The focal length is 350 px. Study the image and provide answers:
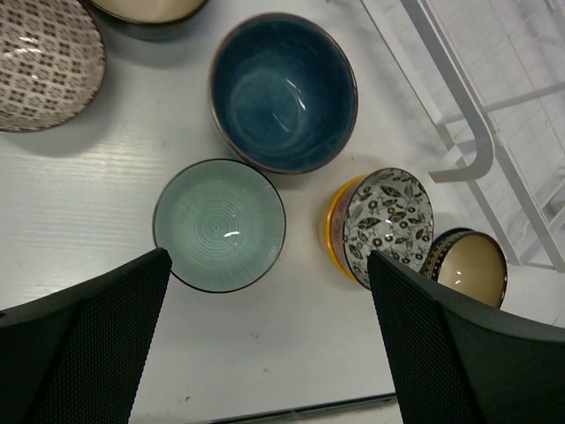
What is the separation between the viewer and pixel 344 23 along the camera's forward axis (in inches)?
15.50

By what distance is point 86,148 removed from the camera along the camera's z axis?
0.998 feet

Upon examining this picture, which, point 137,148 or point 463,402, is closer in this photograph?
point 463,402

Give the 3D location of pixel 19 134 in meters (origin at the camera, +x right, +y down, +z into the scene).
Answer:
(-0.220, -0.067, 0.287)

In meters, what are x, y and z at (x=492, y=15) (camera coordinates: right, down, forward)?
(0.292, -0.275, 0.473)

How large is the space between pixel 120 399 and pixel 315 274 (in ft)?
0.958

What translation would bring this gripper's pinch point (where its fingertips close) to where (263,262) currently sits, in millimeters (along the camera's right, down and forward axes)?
(-10, 26, 162)

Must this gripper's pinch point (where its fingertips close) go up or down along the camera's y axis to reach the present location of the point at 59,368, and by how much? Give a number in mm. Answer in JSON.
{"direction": "down", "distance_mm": 17}

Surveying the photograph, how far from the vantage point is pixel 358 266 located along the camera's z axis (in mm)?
351

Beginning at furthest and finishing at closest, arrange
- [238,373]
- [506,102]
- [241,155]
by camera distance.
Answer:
[506,102] → [238,373] → [241,155]

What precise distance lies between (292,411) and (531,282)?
39.9cm

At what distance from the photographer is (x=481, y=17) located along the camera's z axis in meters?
0.466

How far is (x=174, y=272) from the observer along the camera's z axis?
28.0 cm

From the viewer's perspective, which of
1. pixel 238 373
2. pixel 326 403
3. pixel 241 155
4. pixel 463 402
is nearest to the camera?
pixel 463 402

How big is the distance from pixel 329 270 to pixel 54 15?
1.118 feet

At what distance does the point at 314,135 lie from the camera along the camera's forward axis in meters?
0.355

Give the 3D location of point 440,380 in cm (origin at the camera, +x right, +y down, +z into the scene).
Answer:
(3.8, 3.9, 8.1)

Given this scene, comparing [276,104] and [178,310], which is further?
[276,104]

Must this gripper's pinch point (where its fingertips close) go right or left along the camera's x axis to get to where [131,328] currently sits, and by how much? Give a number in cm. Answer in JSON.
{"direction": "left", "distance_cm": 4.3}

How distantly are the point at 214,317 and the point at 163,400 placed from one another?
91mm

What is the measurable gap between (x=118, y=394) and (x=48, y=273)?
0.802 feet

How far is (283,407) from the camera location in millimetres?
373

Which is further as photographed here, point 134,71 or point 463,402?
point 134,71

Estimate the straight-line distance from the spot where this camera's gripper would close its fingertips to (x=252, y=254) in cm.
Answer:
17.9

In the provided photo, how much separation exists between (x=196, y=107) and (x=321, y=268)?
215mm

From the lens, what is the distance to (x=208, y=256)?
33.1cm

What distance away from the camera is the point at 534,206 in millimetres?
351
